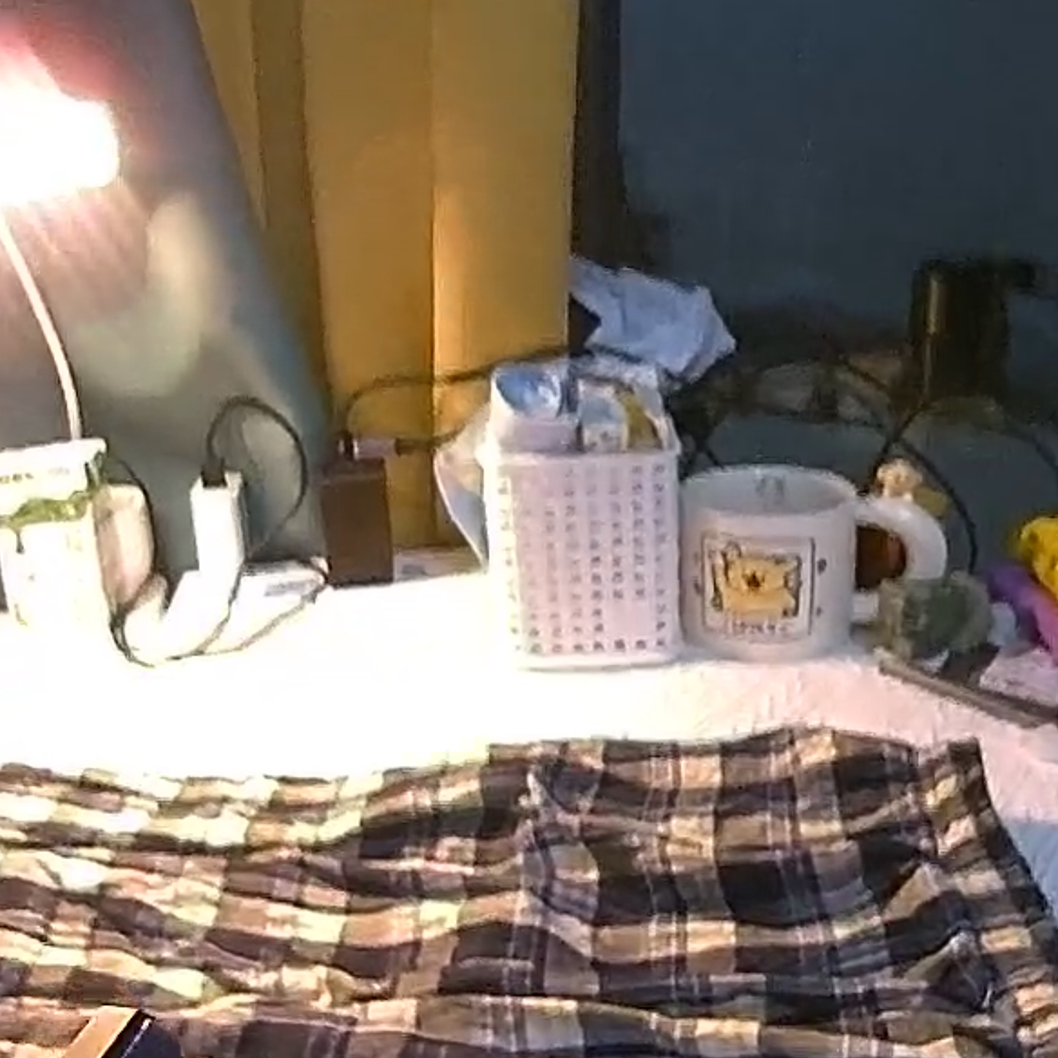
Would you mind estimating how wide the white basket is? Spell it out.

Nine centimetres.

For this image, determine the depth of the white basket. Spell it out.

Fifty-four centimetres.

